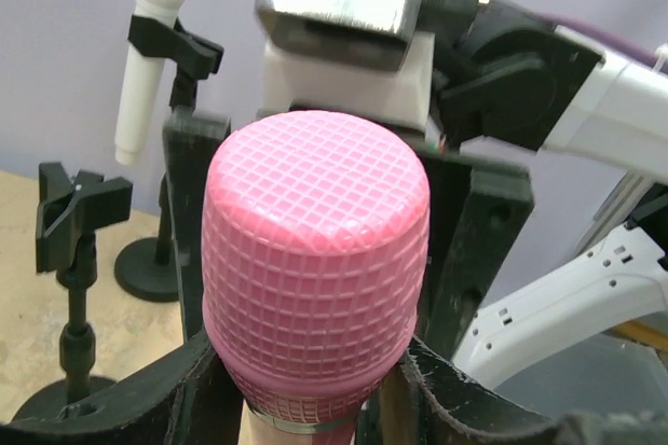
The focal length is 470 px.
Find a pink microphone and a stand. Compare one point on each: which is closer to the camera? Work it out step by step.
Pink microphone: at (315, 239), depth ≈ 7.4 cm
Stand: at (83, 205), depth ≈ 25.4 cm
Depths: 7.4 < 25.4
Closer to the camera: pink microphone
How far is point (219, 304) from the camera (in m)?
0.089
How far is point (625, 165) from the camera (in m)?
0.282
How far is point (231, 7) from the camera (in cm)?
53.3
